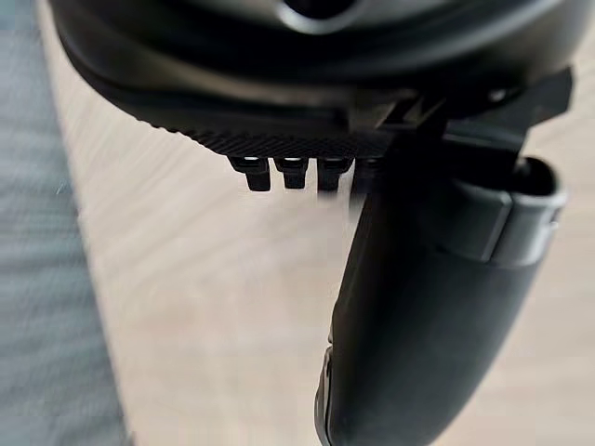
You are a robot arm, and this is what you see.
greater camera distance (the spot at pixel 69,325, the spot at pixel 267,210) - The spot at pixel 69,325
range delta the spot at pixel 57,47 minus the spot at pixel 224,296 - 8.9 inches
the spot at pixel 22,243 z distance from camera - 19.8 inches
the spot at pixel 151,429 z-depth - 19.6 inches
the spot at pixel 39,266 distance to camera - 20.1 inches
